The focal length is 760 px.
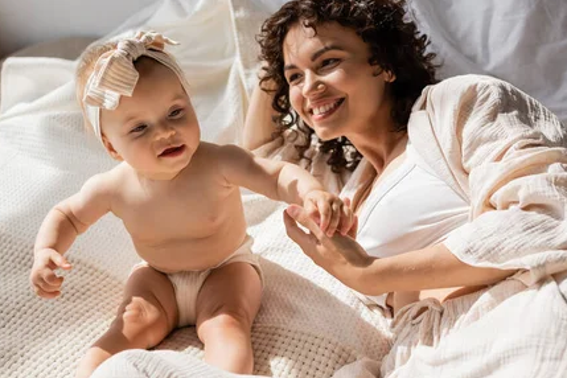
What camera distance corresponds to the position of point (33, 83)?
2002mm

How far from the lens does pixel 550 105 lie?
5.51 feet

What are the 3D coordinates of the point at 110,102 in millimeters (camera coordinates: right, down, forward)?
(-264, -132, 1155)

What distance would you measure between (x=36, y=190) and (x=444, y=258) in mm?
909

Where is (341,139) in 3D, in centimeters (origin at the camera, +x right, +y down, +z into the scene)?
(12, -10, 160)

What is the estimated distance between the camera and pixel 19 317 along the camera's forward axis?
131 centimetres

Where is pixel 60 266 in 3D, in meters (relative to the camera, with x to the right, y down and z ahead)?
(-0.35, 0.12, 1.18)

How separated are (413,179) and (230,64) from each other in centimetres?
77

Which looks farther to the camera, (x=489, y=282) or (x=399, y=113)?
(x=399, y=113)

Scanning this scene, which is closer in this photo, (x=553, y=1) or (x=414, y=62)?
(x=414, y=62)

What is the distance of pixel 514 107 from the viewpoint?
3.78ft

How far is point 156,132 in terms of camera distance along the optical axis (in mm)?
1200

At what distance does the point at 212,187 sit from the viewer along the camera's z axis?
4.28 ft

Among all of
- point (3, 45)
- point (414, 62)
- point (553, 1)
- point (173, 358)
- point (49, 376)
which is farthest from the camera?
point (3, 45)

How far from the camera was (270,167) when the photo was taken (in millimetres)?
1294

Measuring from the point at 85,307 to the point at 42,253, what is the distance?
172 mm

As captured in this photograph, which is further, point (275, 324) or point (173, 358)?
point (275, 324)

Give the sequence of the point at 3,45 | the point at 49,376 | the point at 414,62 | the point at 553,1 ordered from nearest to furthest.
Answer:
the point at 49,376 → the point at 414,62 → the point at 553,1 → the point at 3,45

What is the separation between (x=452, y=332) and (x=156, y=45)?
0.66 metres

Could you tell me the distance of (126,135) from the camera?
1215 millimetres

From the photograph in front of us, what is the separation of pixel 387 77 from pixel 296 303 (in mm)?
444

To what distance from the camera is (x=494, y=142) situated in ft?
3.66

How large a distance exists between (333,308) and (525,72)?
77cm
